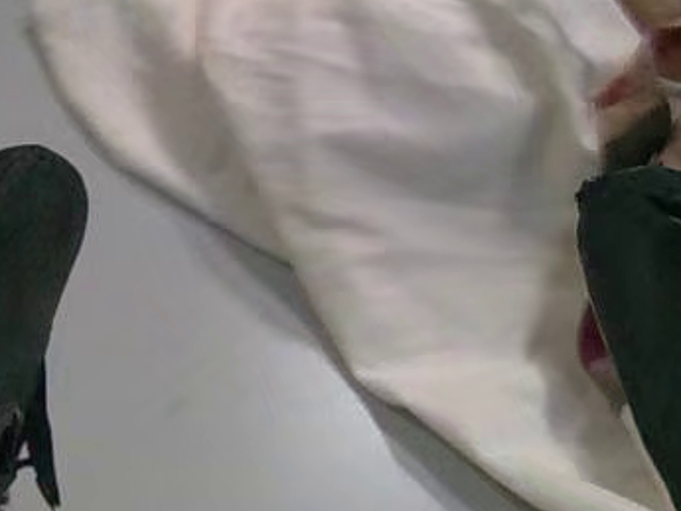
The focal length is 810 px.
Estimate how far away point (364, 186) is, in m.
0.301
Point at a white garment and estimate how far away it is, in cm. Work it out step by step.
Pixel: (419, 95)
Opposite edges: (330, 337), (621, 9)
Size in the image = √((621 - 330)² + (337 - 9)²) = 438 px
True size ≈ 16.0 cm
Distance = focal length · true size / size in the image = 810 · 16.0 / 438 = 29.6 cm
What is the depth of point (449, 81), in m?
0.301
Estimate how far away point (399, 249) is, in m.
0.288
